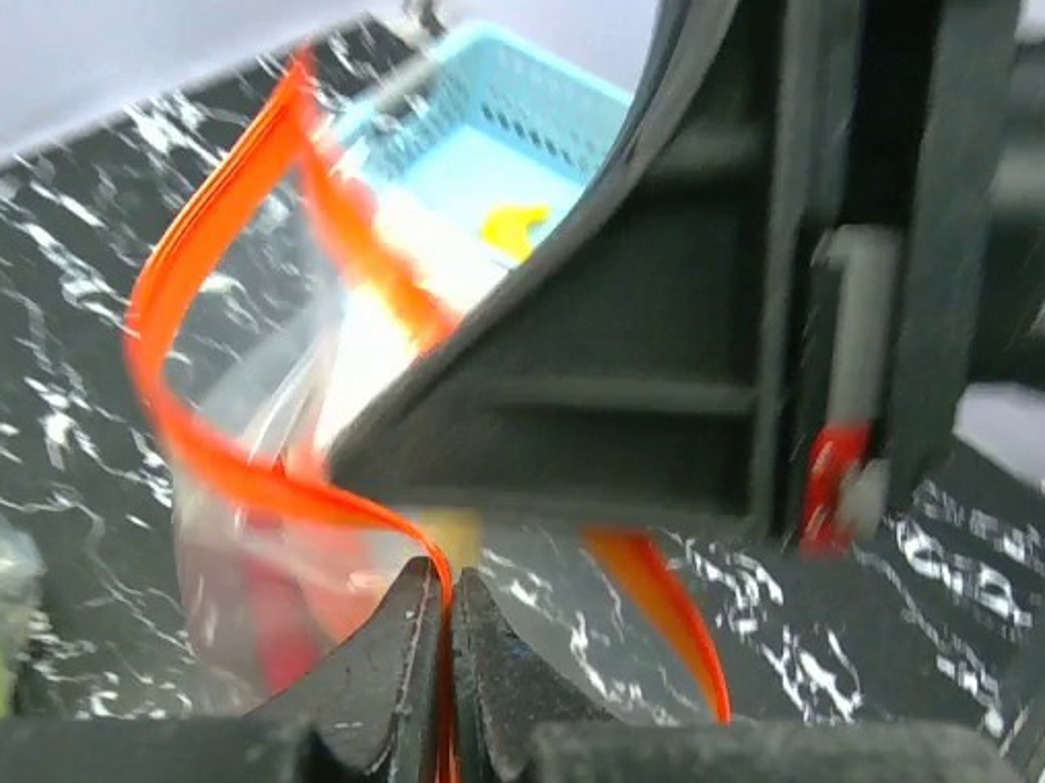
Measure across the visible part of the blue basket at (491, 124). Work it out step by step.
Real size ~ 14.0 cm
Edges: (435, 212), (523, 41)
Size in the image = sqrt((523 - 435)**2 + (212 - 41)**2) = 192 px
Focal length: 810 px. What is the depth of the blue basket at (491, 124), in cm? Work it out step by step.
Depth = focal length * real size / size in the image = 810 * 14.0 / 192 = 59.1 cm
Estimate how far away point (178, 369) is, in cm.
48.5
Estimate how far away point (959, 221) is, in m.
0.11
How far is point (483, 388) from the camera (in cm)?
13.8
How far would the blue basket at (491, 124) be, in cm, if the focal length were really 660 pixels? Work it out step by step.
Depth = focal length * real size / size in the image = 660 * 14.0 / 192 = 48.1 cm
